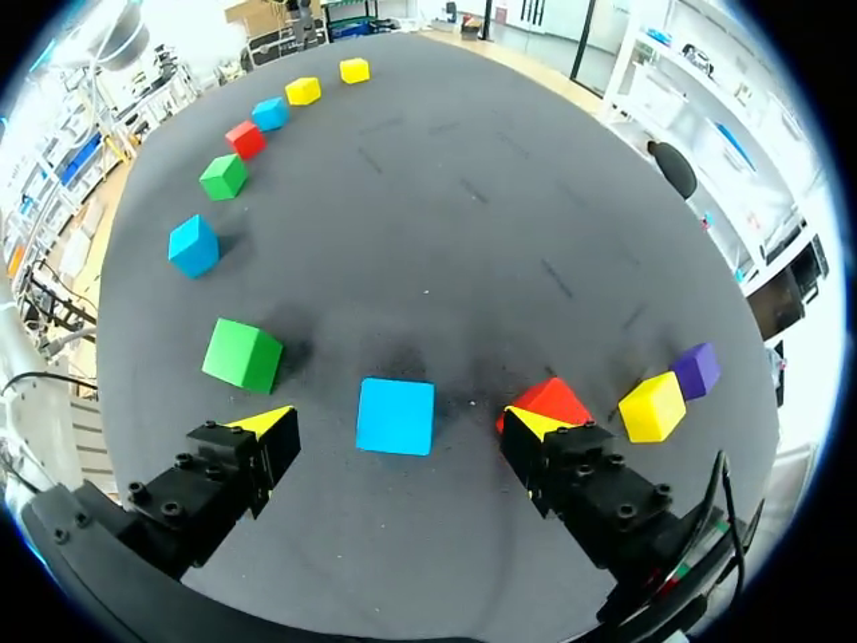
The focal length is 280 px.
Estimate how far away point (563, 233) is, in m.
0.178
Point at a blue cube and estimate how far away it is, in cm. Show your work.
Position in the image: (398, 414)
Opposite edges: (358, 413), (434, 420)
Span in the image = √((434 − 358)² + (420 − 413)²) = 76 px
Real span ≈ 3.0 cm
Depth = focal length × real span ÷ span in the image = 280 × 3.0 ÷ 76 = 11.1 cm
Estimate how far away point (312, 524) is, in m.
0.110
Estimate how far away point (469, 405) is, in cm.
13.6
